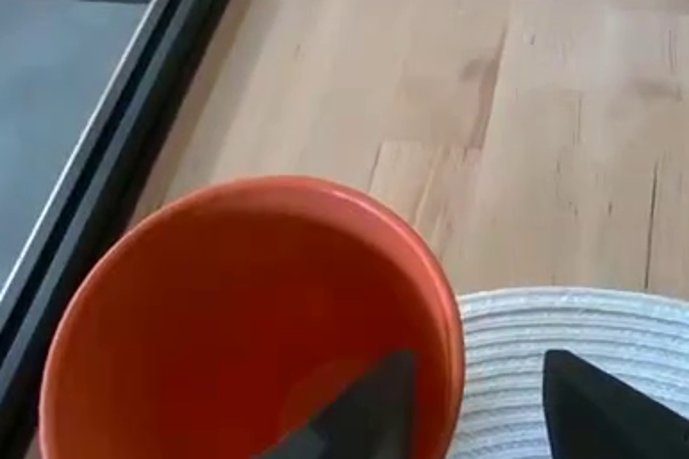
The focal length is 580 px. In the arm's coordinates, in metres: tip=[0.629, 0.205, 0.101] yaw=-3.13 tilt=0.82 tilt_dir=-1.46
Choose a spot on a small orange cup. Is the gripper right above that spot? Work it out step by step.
Small orange cup: pixel (234, 347)
Where the gripper would land: (479, 372)
Offset right in the image ≈ -0.060 m
Offset up in the image ≈ 0.015 m
Image right, in the arm's axes = (cos(yaw), sin(yaw)) = (cos(-3.13), sin(-3.13)) = (-1.000, -0.012)
Image up, in the arm's axes = (-sin(yaw), cos(yaw)) = (0.012, -1.000)
Move = offset right * image right + offset up * image up = -0.060 * (-1.000, -0.012) + 0.015 * (0.012, -1.000) = (0.060, -0.014) m
Goal = tip + move = (0.629, 0.205) + (0.060, -0.014) = (0.689, 0.191) m
Distance to move = sqrt(0.060^2 + (-0.014)^2) = 0.062 m
Lined up (within 0.02 m)? 0.062 >= 0.02, so no
